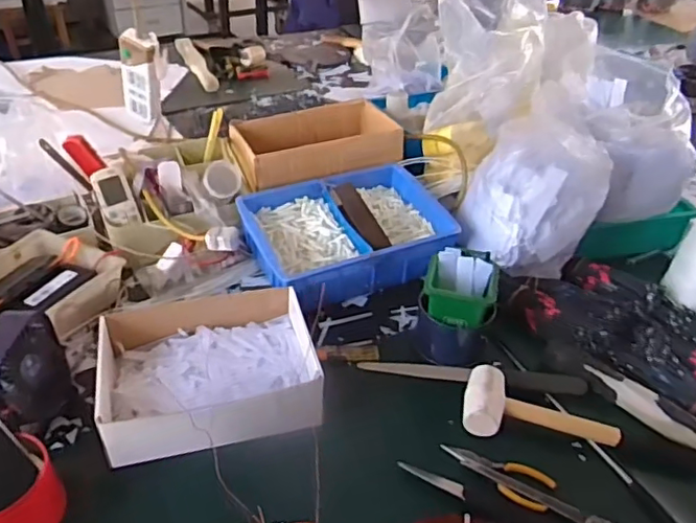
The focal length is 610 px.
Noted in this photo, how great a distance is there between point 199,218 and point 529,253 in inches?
19.57

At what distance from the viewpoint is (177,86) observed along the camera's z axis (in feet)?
4.907

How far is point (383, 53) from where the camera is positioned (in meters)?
1.502

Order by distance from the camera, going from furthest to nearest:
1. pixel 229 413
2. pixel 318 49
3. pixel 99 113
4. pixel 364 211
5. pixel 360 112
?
pixel 318 49 → pixel 99 113 → pixel 360 112 → pixel 364 211 → pixel 229 413

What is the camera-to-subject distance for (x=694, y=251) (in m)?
0.878

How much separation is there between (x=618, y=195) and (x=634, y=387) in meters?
0.328

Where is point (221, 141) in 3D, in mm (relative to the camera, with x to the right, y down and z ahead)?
(-217, -204, 1032)

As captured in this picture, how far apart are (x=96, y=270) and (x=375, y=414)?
449 millimetres

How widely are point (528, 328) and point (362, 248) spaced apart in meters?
0.258

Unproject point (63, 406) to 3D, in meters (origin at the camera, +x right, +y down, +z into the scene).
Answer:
(-0.335, 0.170, 0.706)

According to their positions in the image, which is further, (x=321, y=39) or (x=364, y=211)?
(x=321, y=39)

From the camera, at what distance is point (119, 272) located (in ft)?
2.790

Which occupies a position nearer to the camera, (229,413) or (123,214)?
(229,413)

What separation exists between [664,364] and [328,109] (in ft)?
2.252

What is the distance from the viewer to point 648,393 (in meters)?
0.723

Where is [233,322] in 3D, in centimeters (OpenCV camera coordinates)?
(-14.9, 7.9, 78.3)

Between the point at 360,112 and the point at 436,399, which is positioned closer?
the point at 436,399

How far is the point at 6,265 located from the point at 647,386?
87.1cm

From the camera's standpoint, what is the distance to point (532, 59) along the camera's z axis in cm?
101.9

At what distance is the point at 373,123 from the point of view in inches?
43.85

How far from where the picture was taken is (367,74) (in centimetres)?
160.7

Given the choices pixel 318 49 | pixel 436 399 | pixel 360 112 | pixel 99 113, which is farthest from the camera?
pixel 318 49

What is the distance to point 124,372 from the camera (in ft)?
2.386
